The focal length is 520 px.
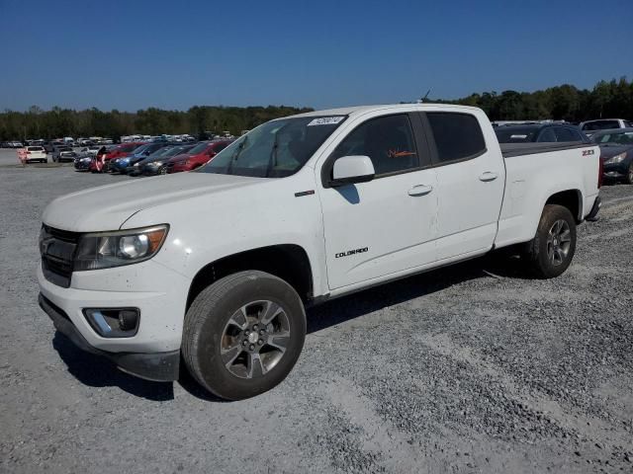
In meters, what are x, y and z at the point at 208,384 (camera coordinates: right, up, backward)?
(-0.65, -0.88, -3.12)

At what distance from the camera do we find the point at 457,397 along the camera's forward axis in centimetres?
324

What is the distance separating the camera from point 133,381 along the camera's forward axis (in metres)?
3.63

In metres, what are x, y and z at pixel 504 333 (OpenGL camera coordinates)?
(1.52, -0.78, -4.21)

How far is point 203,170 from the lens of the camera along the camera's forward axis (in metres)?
4.56

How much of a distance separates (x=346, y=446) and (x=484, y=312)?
238cm

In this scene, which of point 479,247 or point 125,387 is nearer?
point 125,387

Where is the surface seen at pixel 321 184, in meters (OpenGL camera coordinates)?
(0.04, 0.36, -3.59)

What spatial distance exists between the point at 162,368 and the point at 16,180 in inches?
1042

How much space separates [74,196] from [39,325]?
160cm

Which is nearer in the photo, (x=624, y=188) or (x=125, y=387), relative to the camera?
(x=125, y=387)

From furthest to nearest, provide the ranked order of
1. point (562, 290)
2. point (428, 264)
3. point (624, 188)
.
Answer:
1. point (624, 188)
2. point (562, 290)
3. point (428, 264)

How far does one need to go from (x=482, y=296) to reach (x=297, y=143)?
8.13ft

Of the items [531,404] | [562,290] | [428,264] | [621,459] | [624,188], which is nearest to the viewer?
[621,459]

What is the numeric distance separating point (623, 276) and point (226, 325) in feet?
15.0

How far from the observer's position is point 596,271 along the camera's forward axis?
5.84m

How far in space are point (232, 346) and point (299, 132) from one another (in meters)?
1.82

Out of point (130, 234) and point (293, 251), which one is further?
point (293, 251)

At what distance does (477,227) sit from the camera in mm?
4613

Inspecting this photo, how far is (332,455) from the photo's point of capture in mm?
2723

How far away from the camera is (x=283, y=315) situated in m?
3.39

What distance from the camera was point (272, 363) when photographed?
3385 mm

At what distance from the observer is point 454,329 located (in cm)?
433
